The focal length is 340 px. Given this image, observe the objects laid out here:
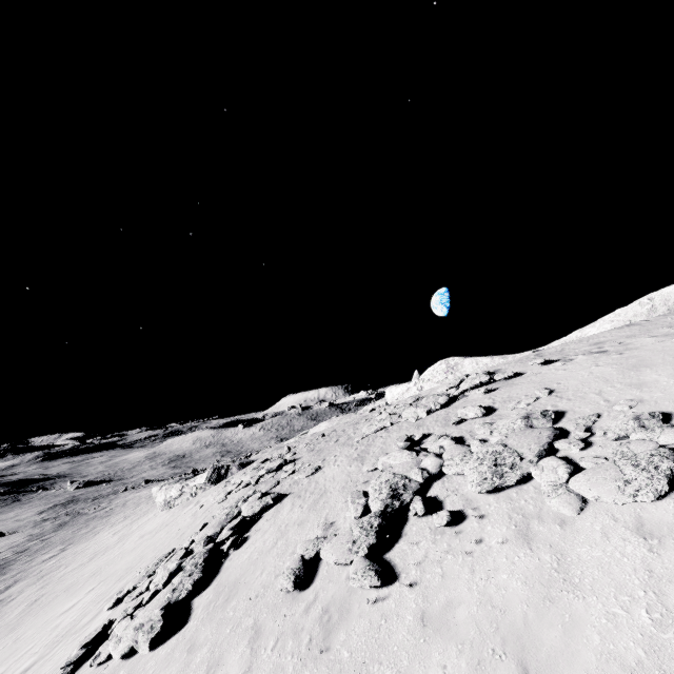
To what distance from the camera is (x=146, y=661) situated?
9.06m

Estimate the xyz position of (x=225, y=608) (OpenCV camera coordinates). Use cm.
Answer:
(-311, 759, 944)

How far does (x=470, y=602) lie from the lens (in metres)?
6.42

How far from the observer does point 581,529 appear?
670cm

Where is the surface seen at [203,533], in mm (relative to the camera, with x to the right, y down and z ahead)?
(-5877, 8665, 14867)

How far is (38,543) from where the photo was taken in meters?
39.2

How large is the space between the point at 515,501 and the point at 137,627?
1119cm

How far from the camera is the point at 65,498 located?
261 ft

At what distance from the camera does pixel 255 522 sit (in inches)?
554

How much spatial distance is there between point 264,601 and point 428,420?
9.52 meters

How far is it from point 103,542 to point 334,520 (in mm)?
31557

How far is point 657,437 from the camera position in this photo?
7594 millimetres

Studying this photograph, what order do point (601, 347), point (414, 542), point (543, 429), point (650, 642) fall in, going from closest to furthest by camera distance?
point (650, 642), point (414, 542), point (543, 429), point (601, 347)

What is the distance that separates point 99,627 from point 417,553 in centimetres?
1187

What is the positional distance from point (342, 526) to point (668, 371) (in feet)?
35.1

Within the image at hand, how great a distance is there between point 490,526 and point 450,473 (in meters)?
2.32

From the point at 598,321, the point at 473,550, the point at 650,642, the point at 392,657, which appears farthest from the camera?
the point at 598,321

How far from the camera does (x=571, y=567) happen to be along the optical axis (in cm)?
613

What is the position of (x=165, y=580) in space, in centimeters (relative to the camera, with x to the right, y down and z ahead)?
(-624, 889, 1229)

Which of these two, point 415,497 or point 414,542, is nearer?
point 414,542

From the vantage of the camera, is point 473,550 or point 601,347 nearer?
point 473,550

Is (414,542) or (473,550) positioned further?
(414,542)

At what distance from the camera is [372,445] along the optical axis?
1609 cm
